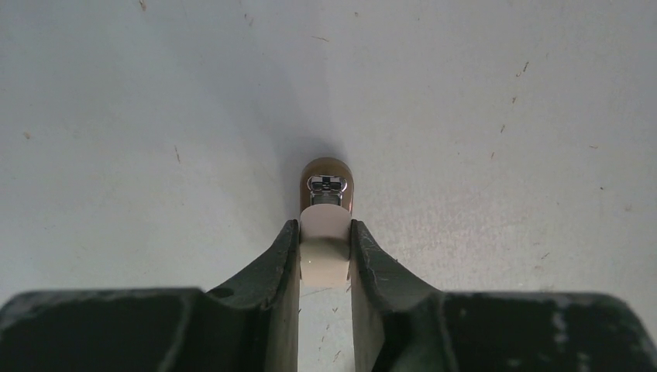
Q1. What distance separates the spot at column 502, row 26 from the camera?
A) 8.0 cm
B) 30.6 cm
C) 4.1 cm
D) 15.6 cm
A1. D

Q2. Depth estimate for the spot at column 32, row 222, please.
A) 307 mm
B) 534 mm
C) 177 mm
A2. C

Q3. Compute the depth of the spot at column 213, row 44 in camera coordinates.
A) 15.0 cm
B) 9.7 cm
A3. A

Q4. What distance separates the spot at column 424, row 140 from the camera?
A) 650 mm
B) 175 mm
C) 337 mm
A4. B

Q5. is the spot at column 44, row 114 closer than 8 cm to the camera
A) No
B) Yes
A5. A

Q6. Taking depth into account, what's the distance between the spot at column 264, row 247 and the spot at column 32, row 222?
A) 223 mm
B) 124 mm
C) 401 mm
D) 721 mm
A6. B

